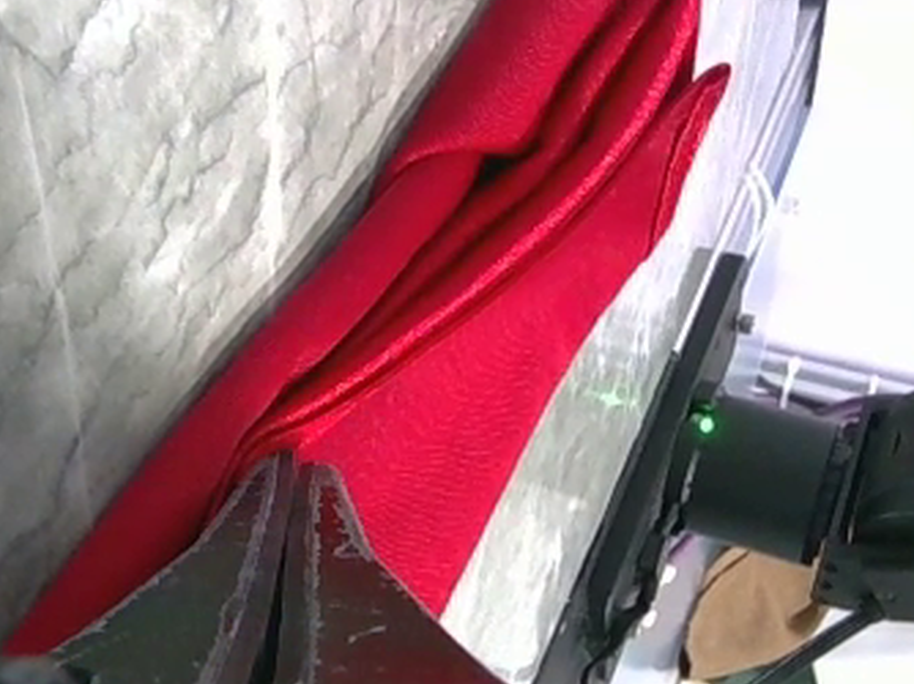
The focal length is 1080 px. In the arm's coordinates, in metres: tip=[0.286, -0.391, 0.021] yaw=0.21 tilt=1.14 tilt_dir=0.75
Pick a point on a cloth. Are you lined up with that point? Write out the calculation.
Cloth: pixel (406, 370)
Going straight down, the gripper lands at: (243, 469)
Gap right in the image ≈ 0.028 m
Gap up in the image ≈ 0.008 m
Image right, in the arm's axes = (cos(yaw), sin(yaw)) = (cos(0.21), sin(0.21)) = (0.978, 0.208)
Image up, in the arm's axes = (-sin(yaw), cos(yaw)) = (-0.208, 0.978)
Move = gap right × image right + gap up × image up = 0.028 × (0.978, 0.208) + 0.008 × (-0.208, 0.978) = (0.026, 0.014) m
New position = tip + move = (0.286, -0.391) + (0.026, 0.014) = (0.312, -0.377) m
Distance to move = √(0.026² + 0.014²) = 0.030 m
Lined up (within 0.02 m)? 0.030 ≥ 0.02, so no
